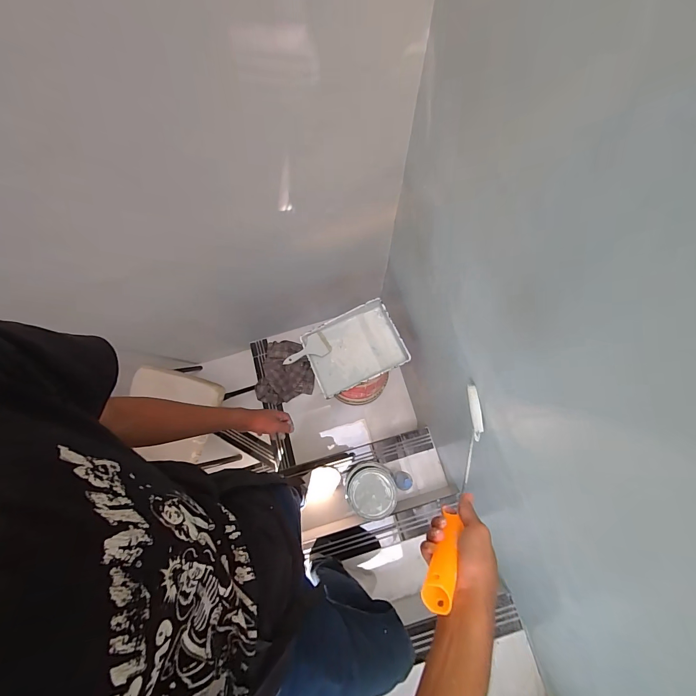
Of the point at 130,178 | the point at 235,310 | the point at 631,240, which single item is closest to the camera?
the point at 631,240

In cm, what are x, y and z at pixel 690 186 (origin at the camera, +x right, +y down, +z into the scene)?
(63.3, -29.9, 61.2)

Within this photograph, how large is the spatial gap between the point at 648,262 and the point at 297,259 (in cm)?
94.4

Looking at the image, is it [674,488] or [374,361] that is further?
[374,361]

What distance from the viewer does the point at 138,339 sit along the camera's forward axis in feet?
5.078

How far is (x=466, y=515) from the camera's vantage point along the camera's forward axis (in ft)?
1.310

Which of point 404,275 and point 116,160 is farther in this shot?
point 404,275

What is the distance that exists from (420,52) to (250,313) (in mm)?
1067

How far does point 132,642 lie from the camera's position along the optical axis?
0.723ft

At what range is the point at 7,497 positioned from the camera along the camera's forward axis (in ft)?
0.623

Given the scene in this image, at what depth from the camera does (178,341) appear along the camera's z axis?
1.592m

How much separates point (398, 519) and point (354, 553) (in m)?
0.204

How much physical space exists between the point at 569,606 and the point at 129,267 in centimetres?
178.7

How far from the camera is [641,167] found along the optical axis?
611 millimetres

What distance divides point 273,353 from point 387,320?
0.761 m

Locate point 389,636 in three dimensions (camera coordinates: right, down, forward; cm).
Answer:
(8.5, 59.6, 68.4)

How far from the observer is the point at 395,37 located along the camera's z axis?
0.663 meters

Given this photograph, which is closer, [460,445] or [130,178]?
[130,178]

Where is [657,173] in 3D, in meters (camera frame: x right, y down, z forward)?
(0.570, -0.322, 0.611)

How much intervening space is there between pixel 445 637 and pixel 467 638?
2.0cm

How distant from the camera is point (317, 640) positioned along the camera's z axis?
1.700 feet

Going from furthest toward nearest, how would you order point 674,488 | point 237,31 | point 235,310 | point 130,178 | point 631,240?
1. point 235,310
2. point 130,178
3. point 674,488
4. point 631,240
5. point 237,31

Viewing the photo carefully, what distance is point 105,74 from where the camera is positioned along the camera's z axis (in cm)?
84.6
